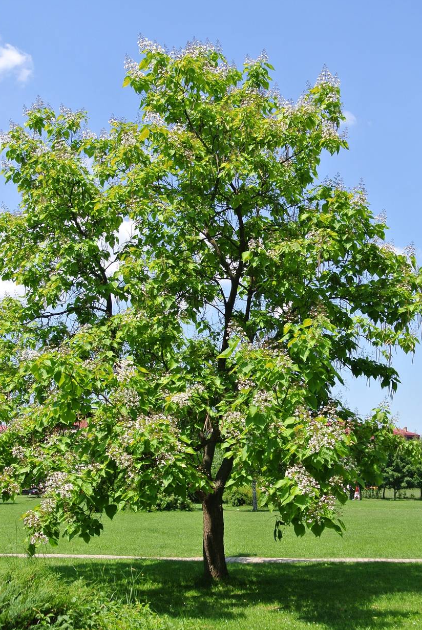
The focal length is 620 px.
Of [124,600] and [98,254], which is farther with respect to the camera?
[98,254]

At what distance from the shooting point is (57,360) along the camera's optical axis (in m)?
8.45

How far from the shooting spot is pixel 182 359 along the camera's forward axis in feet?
35.1

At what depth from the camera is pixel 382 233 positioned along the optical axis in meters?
11.4

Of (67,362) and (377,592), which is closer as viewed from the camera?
(67,362)

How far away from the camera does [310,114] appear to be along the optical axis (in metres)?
11.6

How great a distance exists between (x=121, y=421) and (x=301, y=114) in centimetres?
656

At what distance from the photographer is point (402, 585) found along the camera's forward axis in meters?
12.5

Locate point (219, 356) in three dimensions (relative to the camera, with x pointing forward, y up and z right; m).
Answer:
(9.23, -0.62, 0.13)

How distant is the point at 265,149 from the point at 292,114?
2.55 ft

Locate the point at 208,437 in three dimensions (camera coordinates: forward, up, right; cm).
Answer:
(1174, -234, -5)

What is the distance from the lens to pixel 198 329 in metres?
12.5

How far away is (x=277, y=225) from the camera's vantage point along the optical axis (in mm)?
11762

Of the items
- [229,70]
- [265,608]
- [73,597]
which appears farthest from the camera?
[229,70]

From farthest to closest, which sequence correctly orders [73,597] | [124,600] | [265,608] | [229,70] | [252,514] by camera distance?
1. [252,514]
2. [229,70]
3. [265,608]
4. [124,600]
5. [73,597]

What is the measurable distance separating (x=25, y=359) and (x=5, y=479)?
6.46ft

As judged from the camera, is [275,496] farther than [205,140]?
No

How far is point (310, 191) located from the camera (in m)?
11.8

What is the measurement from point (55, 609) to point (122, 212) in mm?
7101

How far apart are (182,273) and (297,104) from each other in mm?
3899

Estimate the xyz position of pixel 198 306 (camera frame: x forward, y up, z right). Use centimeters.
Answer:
(1184, 16, -24)

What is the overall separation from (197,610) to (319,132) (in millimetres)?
8722

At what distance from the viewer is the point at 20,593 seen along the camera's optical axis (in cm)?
609
